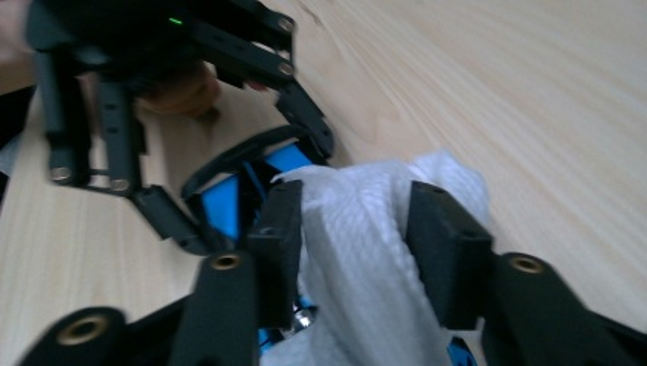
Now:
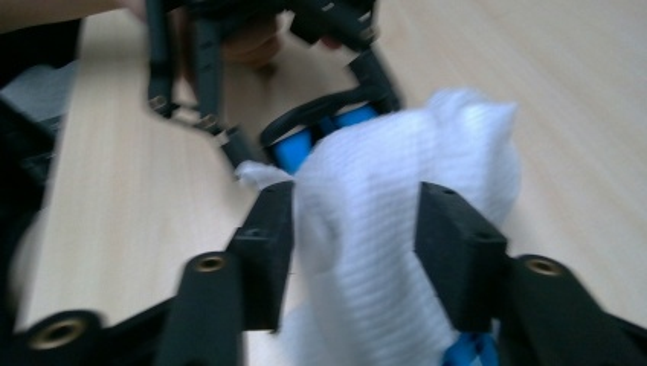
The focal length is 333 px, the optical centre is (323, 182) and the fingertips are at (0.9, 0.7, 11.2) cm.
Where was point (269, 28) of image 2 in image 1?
[195, 77]
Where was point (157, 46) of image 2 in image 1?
[54, 115]
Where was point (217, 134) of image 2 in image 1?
[133, 198]
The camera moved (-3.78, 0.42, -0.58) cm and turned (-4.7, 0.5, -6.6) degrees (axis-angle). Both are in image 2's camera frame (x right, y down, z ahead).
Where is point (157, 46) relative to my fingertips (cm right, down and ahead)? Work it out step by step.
In image 1: (54, 115)
Lens distortion: small
Without the rotation = (54, 115) rotated by (4.7, -0.5, 6.6) degrees = (54, 54)
Parallax in x = 54 − 157 = -103 px
Pixels from centre = 54 − 323 = -269 px
Depth = (focal length × move right − pixels from centre × move ahead) ÷ parallax = (333 × (-3.78) − (-269) × (-0.58)) ÷ (-103) = (-1258.74 − 156.02) ÷ (-103) = -1414.76 ÷ (-103) = 13.7 cm
Right of the camera = (x − centre x) × depth ÷ focal length = (157 − 323) × 13.7 ÷ 333 = -6.8 cm
Down from the camera = (y − centre y) × depth ÷ focal length = (46 − 182) × 13.7 ÷ 333 = -5.6 cm
From the fingertips = (right, down, depth) − fingertips = (-6.8, -5.6, 13.7) − (0.9, 0.7, 11.2) = (-7.7, -6.3, 2.5) cm
Would closing now pinch that exact spot? no
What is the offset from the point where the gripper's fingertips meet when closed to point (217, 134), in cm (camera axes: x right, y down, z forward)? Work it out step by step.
In image 1: (133, 198)
Lens distortion: small
Without the rotation = (133, 198) rotated by (4.7, -0.5, 6.6) degrees = (130, 148)
Parallax in x = 130 − 217 = -87 px
Pixels from centre = 130 − 323 = -193 px
Depth = (focal length × move right − pixels from centre × move ahead) ÷ parallax = (333 × (-3.78) − (-193) × (-0.58)) ÷ (-87) = (-1258.74 − 111.94) ÷ (-87) = -1370.68 ÷ (-87) = 15.8 cm
Right of the camera = (x − centre x) × depth ÷ focal length = (217 − 323) × 15.8 ÷ 333 = -5.0 cm
Down from the camera = (y − centre y) × depth ÷ focal length = (134 − 182) × 15.8 ÷ 333 = -2.3 cm
From the fingertips = (right, down, depth) − fingertips = (-5.0, -2.3, 15.8) − (0.9, 0.7, 11.2) = (-5.9, -3.0, 4.6) cm
Would closing now pinch that exact spot? no
